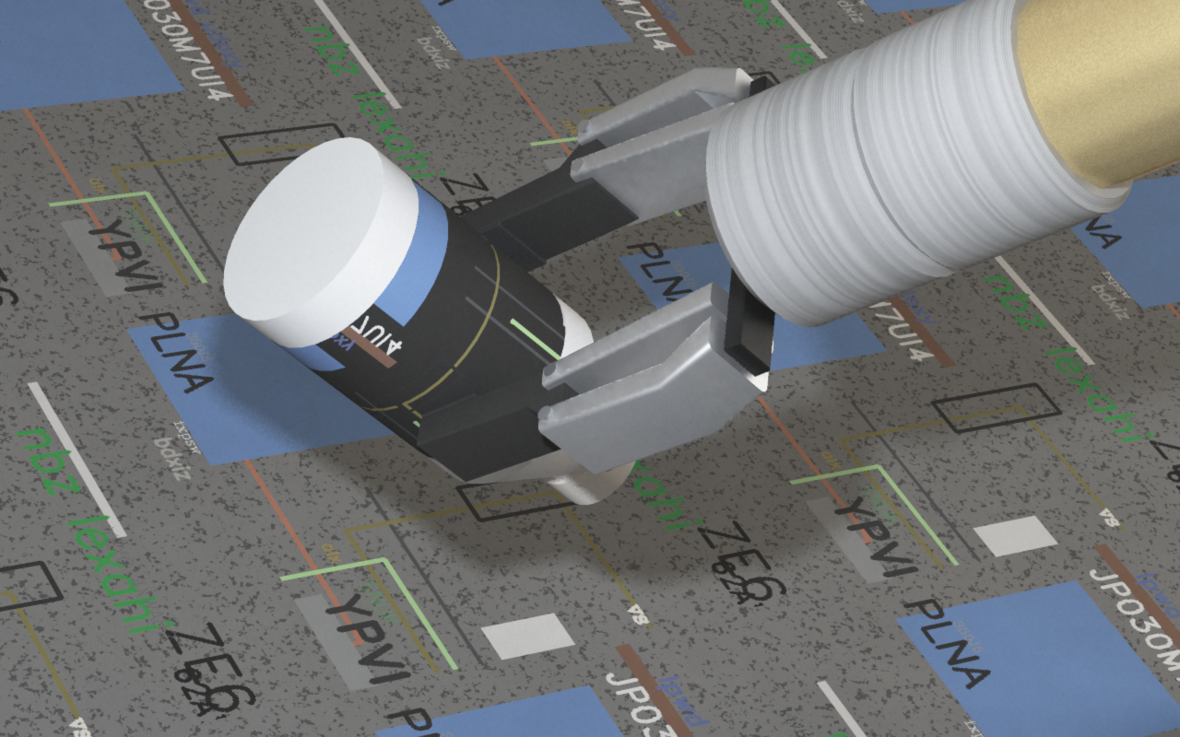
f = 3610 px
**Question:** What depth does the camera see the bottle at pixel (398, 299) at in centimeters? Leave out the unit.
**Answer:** 101.7

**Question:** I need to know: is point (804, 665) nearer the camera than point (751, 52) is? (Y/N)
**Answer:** Y

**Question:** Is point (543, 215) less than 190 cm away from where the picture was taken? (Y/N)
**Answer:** Y

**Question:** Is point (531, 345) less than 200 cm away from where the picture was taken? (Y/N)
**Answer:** Y

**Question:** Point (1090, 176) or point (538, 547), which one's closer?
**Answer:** point (1090, 176)

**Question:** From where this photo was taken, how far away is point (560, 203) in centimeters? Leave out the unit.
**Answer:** 106.1

